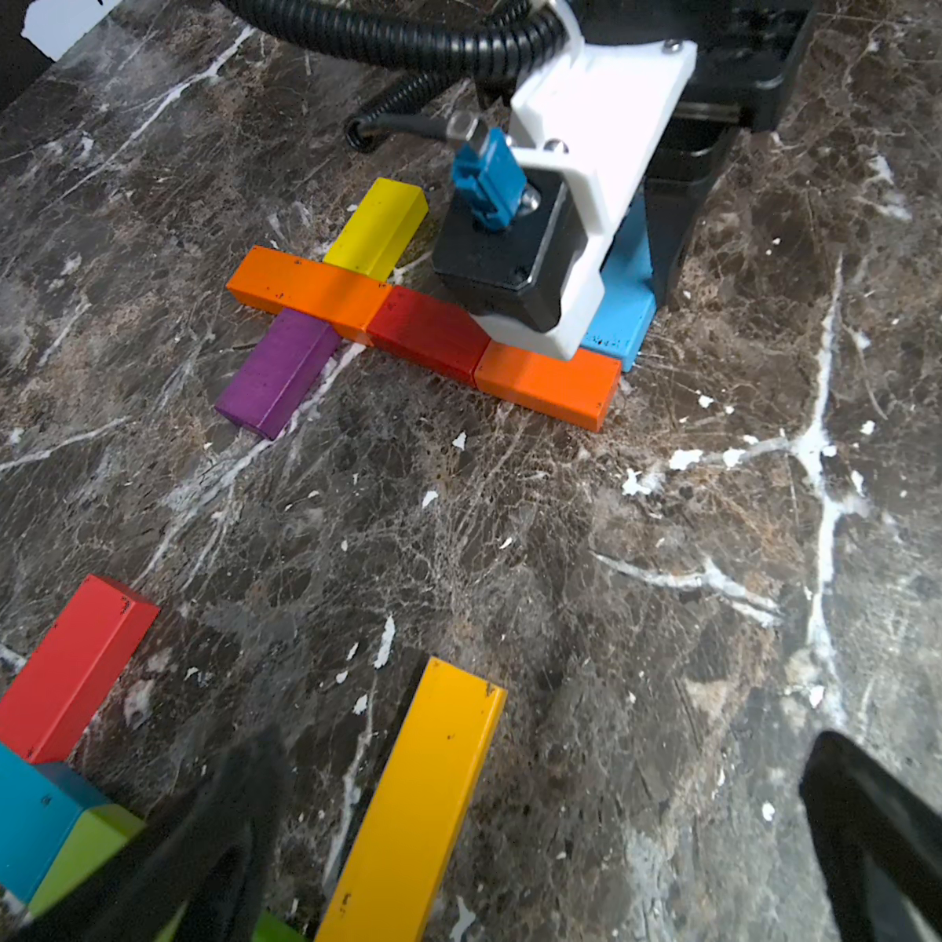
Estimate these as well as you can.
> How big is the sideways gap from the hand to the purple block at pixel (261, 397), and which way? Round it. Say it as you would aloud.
left five inches
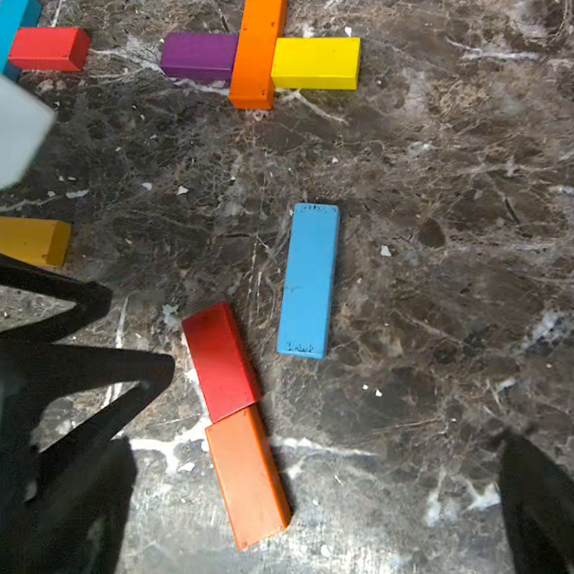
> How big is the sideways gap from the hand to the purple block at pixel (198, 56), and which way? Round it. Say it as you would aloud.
left three inches
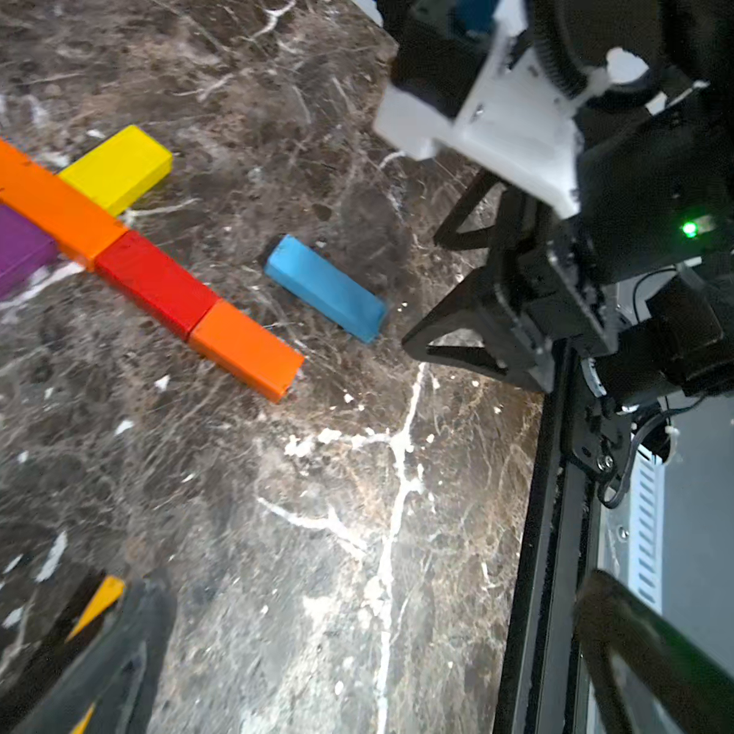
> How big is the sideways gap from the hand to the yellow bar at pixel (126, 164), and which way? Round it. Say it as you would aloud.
left six inches
